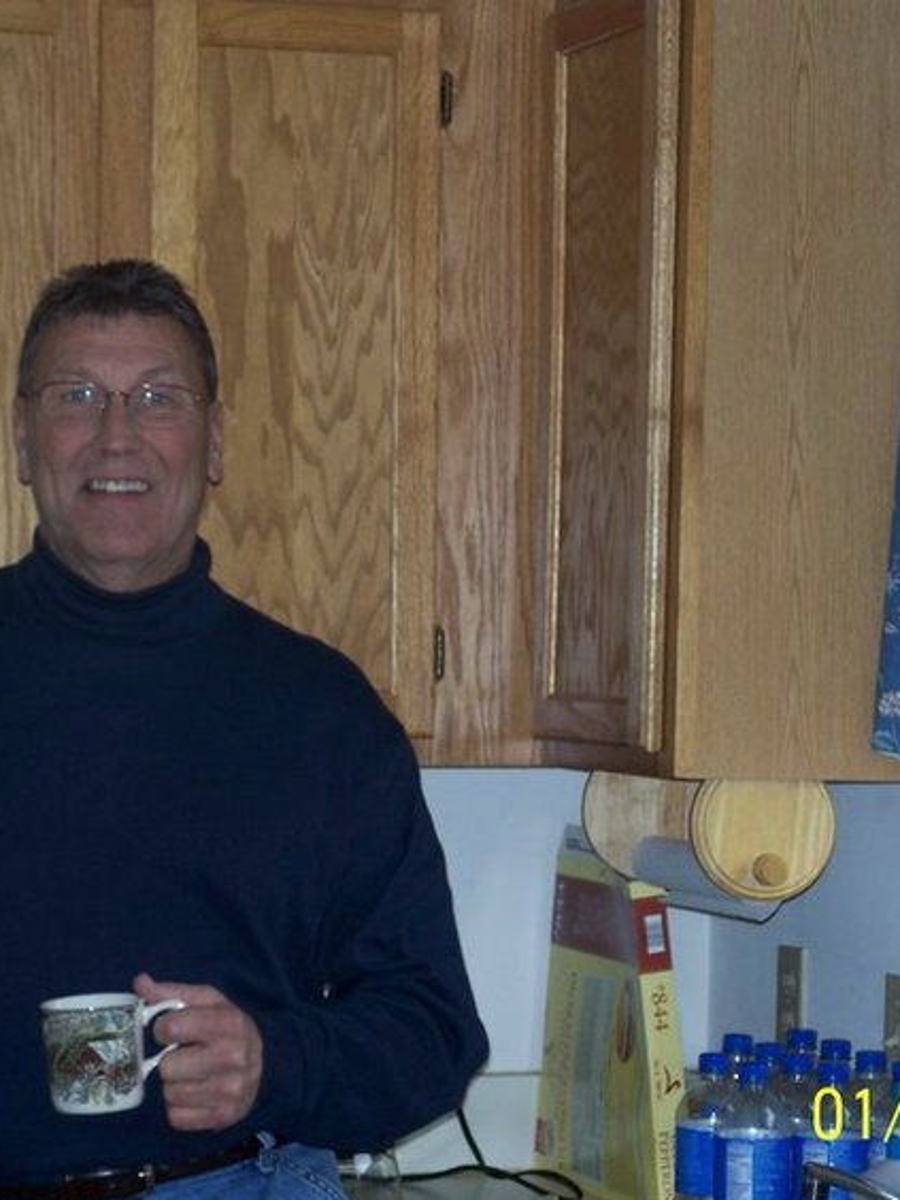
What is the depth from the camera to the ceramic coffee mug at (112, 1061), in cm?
312.0
